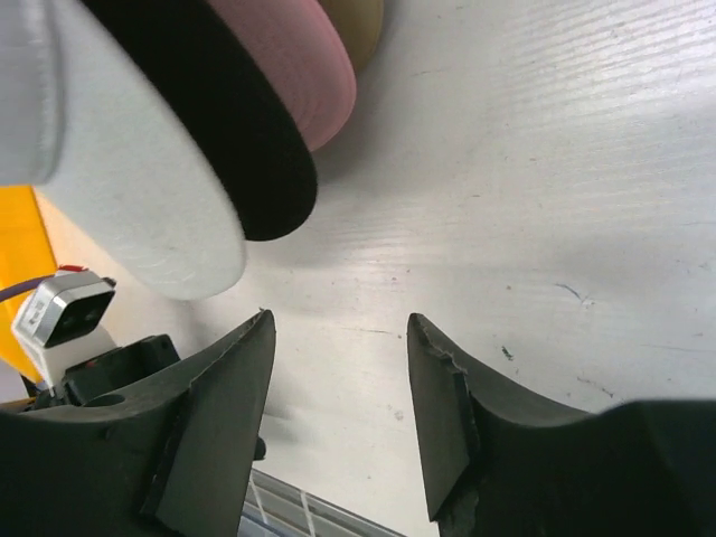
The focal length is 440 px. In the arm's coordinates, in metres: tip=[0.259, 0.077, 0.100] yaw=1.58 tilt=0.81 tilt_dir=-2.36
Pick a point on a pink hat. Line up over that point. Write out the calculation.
Pink hat: at (292, 39)
Spot straight below the gripper: (453, 260)
Error right in the picture: about -0.017 m
Error up in the picture: about 0.088 m
Picture right, in the arm's axes = (cos(yaw), sin(yaw)) = (cos(1.58), sin(1.58)) = (-0.009, 1.000)
Picture up, in the arm's axes = (-sin(yaw), cos(yaw)) = (-1.000, -0.009)
Move = error right * picture right + error up * picture up = -0.017 * (-0.009, 1.000) + 0.088 * (-1.000, -0.009) = (-0.088, -0.018) m
Goal = tip + move = (0.259, 0.077) + (-0.088, -0.018) = (0.171, 0.059) m
Length of the move = sqrt((-0.088)^2 + (-0.018)^2) = 0.090 m
Lined up already (within 0.02 m)? 0.090 >= 0.02, so no
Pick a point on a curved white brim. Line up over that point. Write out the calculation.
Curved white brim: at (132, 179)
Spot straight below the gripper: (453, 260)
Error right in the picture: about -0.052 m
Error up in the picture: about 0.047 m
Picture right, in the arm's axes = (cos(yaw), sin(yaw)) = (cos(1.58), sin(1.58)) = (-0.009, 1.000)
Picture up, in the arm's axes = (-sin(yaw), cos(yaw)) = (-1.000, -0.009)
Move = error right * picture right + error up * picture up = -0.052 * (-0.009, 1.000) + 0.047 * (-1.000, -0.009) = (-0.047, -0.052) m
Goal = tip + move = (0.259, 0.077) + (-0.047, -0.052) = (0.212, 0.025) m
Length of the move = sqrt((-0.047)^2 + (-0.052)^2) = 0.070 m
Lined up already (within 0.02 m)? 0.070 >= 0.02, so no
